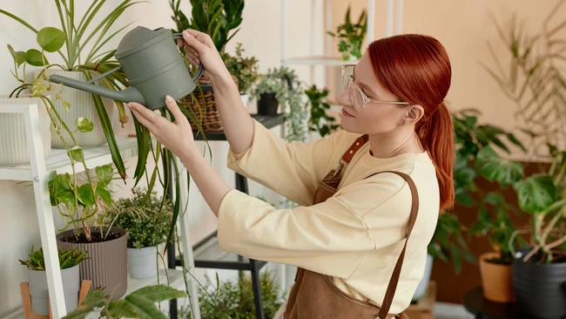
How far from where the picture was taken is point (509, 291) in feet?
10.3

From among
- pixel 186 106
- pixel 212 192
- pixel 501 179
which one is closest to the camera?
pixel 212 192

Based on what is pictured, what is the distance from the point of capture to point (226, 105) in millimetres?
1463

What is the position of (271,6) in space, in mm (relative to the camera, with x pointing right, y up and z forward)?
(-51, 661, 2791)

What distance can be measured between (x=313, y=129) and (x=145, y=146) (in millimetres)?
1304

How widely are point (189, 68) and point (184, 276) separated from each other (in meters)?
0.51

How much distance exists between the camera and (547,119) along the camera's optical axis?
3531 millimetres

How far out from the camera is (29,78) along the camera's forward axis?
1349 mm

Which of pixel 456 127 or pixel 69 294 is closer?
pixel 69 294

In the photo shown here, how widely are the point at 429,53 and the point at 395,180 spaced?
0.85 ft

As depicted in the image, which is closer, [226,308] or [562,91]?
[226,308]

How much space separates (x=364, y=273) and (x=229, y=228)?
0.30 meters

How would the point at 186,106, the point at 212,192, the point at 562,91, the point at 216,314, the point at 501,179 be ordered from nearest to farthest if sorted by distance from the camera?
the point at 212,192, the point at 186,106, the point at 216,314, the point at 501,179, the point at 562,91

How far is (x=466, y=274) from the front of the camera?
3.78 metres

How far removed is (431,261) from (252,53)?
149 centimetres

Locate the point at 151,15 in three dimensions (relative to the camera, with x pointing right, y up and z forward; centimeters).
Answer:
(-38, 42, 188)

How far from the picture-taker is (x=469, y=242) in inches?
147

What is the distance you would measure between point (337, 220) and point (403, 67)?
326 millimetres

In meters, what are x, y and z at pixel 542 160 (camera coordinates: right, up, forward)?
(1.41, -0.01, 3.51)

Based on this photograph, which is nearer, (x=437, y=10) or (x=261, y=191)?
(x=261, y=191)

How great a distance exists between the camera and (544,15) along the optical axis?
3422 mm

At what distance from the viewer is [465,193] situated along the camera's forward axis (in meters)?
3.15

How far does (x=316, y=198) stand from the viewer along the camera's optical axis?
150 cm
